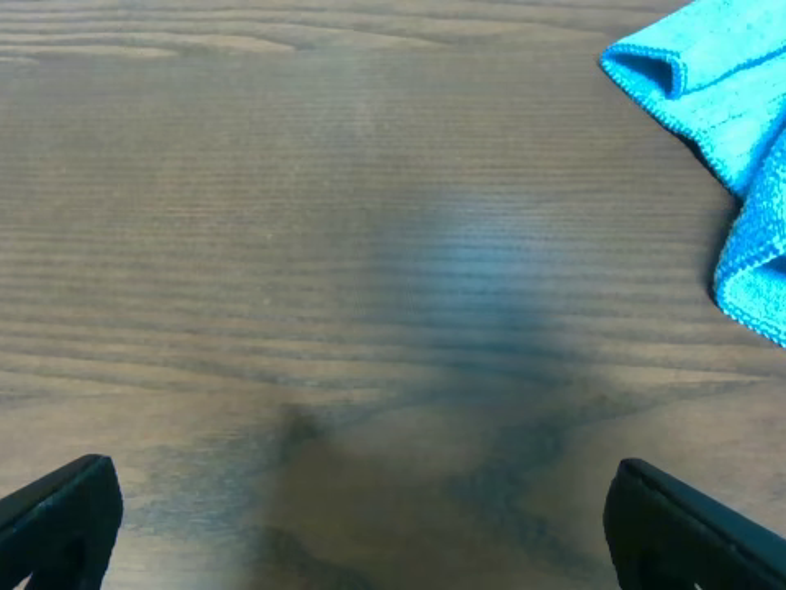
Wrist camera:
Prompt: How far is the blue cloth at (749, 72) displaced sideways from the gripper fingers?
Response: 180 millimeters to the right.

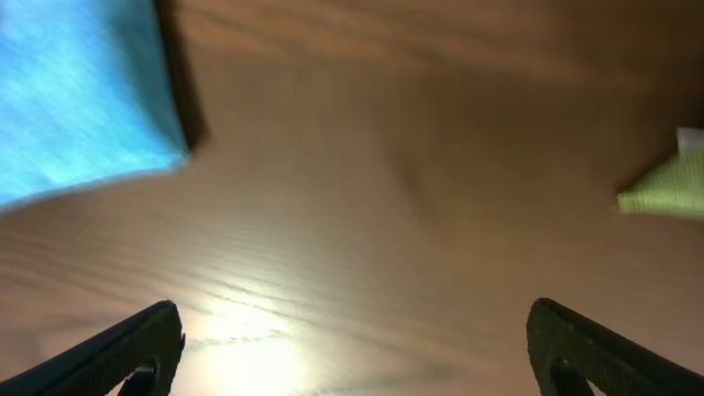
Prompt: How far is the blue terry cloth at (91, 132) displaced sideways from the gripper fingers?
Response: 152 millimeters to the left.

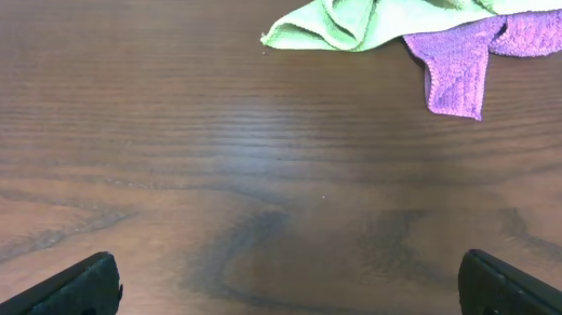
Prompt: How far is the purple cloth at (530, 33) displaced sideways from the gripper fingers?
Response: 173 millimeters to the right.

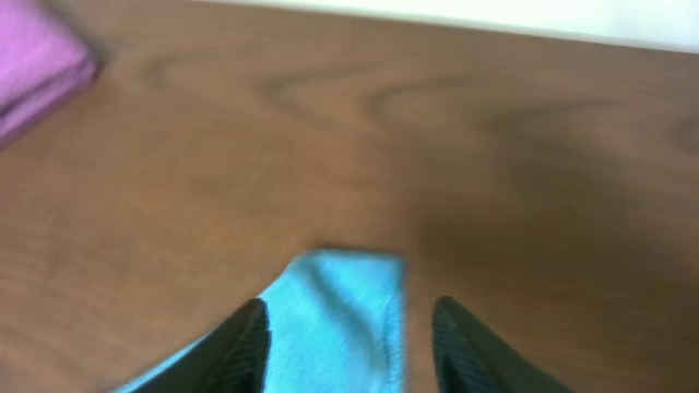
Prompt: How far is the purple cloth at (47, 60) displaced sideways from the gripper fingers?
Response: 249 millimeters to the left.

